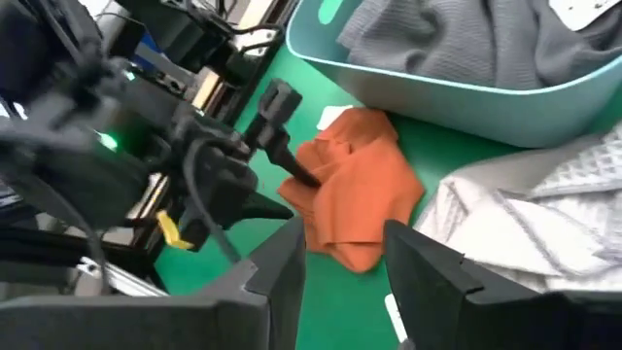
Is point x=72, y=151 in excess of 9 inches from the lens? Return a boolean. False
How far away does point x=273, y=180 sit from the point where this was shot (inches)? I'd say 16.9 inches.
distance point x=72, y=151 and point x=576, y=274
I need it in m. Straight line: 0.301 metres.
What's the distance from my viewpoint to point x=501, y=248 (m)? Maybe 0.220 metres.
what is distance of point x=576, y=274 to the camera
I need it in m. 0.191 metres, roughly.
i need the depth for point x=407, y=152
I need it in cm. Close to 32.8 centimetres.
